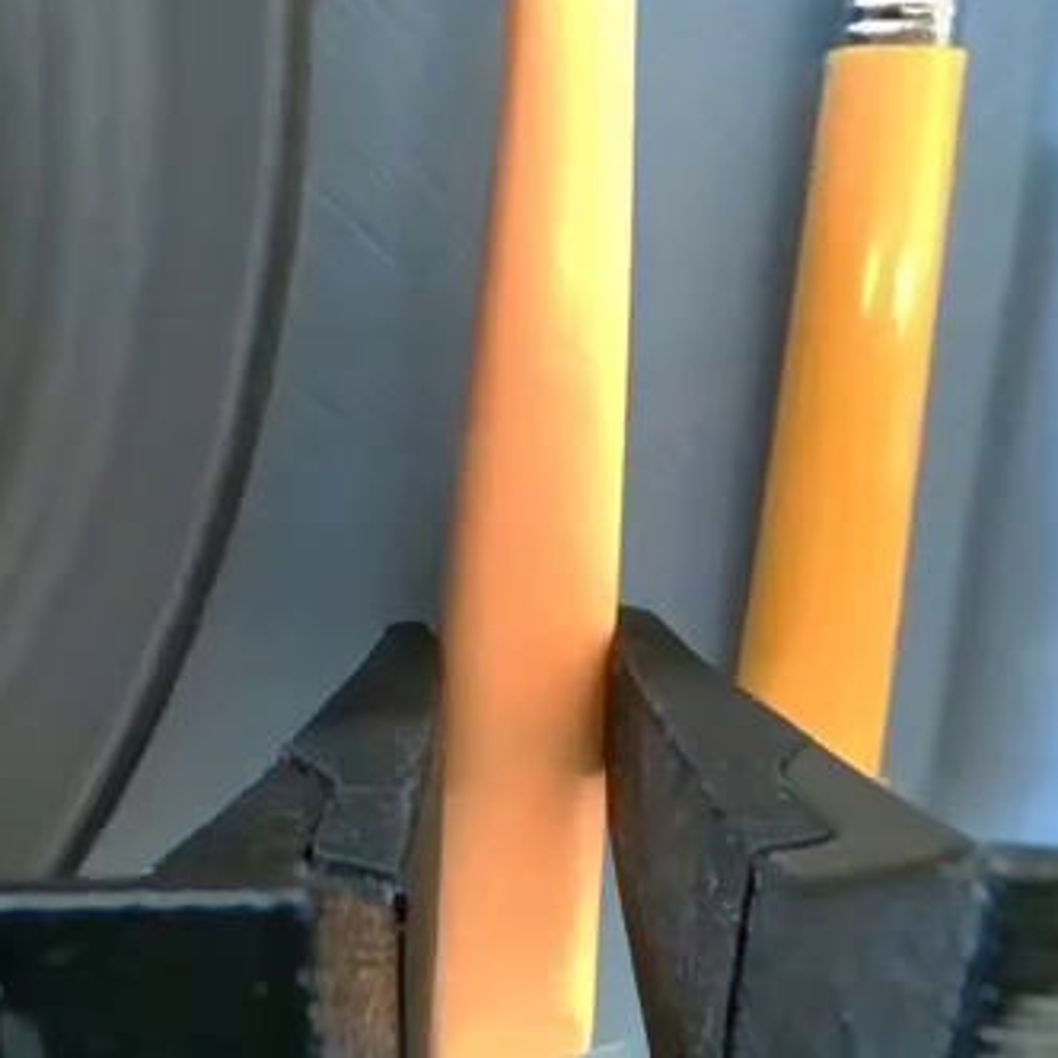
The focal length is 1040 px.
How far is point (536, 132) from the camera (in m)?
0.092
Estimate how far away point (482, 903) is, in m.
0.098
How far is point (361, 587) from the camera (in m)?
0.115
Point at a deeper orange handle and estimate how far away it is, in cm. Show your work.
Position in the image: (858, 345)
Endpoints: (783, 395), (922, 412)
Size in pixels = sqrt((922 - 783)**2 + (412 - 395)**2) = 140 px
Actual size ~ 1.5 cm
Distance from the camera = focal length * actual size / size in pixels = 1040 * 1.5 / 140 = 11.1 cm
